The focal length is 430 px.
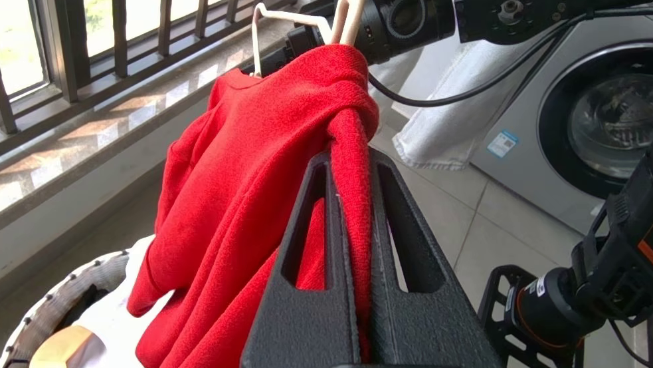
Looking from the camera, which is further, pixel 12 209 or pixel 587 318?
pixel 12 209

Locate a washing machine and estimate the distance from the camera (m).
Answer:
[616, 114], 1.469 m

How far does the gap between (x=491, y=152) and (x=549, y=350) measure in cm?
106.0

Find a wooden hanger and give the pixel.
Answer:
[55, 361]

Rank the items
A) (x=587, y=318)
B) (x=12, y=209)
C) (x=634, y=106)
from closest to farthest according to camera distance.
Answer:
(x=587, y=318) → (x=12, y=209) → (x=634, y=106)

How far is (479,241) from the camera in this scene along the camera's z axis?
144.7cm

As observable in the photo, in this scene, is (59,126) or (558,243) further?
(558,243)

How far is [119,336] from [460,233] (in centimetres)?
111.3

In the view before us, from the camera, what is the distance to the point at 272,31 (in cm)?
137.9

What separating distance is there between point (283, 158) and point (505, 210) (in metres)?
1.601

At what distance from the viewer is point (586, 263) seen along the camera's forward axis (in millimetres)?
512

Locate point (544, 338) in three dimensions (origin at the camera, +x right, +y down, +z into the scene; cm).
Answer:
(29.0, 20.5, 58.1)

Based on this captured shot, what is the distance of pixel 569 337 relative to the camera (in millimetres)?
566

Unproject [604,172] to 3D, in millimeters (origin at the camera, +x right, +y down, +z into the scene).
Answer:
(872, -36, 1370)

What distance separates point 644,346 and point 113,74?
1734mm

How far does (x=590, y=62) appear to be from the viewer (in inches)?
49.60

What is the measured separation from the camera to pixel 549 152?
1.415 metres

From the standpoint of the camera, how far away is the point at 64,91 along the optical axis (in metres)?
0.846

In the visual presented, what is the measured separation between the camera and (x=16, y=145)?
0.780m
